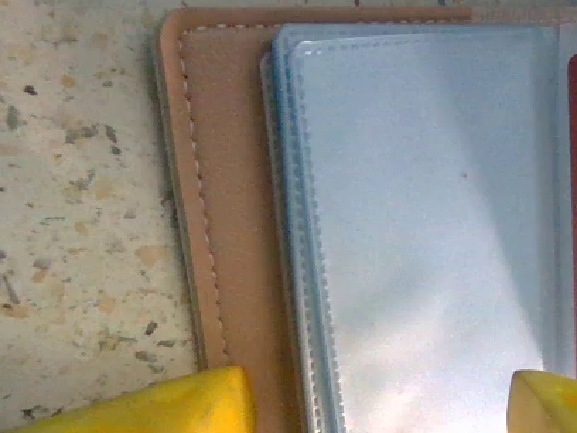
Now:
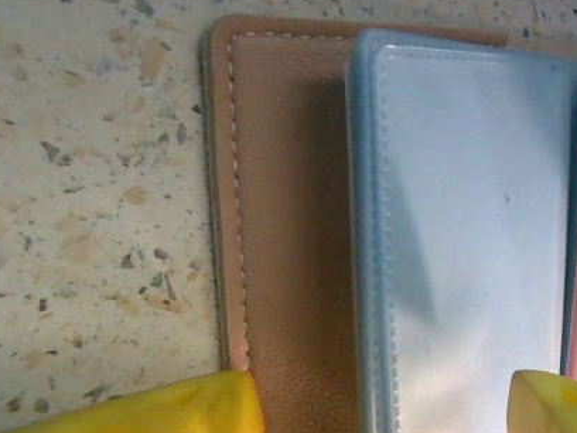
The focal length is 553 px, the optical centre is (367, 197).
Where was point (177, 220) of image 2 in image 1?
[15, 214]
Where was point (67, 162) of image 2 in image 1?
out of view
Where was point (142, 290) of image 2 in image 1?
out of view
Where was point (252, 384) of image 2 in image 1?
moved
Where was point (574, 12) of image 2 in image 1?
out of view
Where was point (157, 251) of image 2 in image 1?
out of view
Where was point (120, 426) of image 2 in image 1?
on the gripper
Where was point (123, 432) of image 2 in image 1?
on the gripper
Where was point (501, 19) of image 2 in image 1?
out of view
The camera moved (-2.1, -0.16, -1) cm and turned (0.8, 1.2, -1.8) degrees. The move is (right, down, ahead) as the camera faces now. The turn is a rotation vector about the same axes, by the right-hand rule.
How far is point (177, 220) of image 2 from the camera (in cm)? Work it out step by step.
In image 1: (15, 214)
Lens distortion: small
With the camera's turn undone = (15, 214) rotated by (-0.8, -1.2, 1.8) degrees = (-2, 211)
Disparity in x = -2 - 177 = -179 px
Pixels from centre = -2 - 367 = -369 px
Depth = (focal length * move right - pixels from centre * move ahead) / disparity = (553 * (-2.1) - (-369) * (-1)) / (-179) = (-1161.3 - 369) / (-179) = -1530.3 / (-179) = 8.5 cm
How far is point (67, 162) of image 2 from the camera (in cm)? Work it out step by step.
In image 1: out of view, so can't triangulate
Depth ≈ 7.5 cm
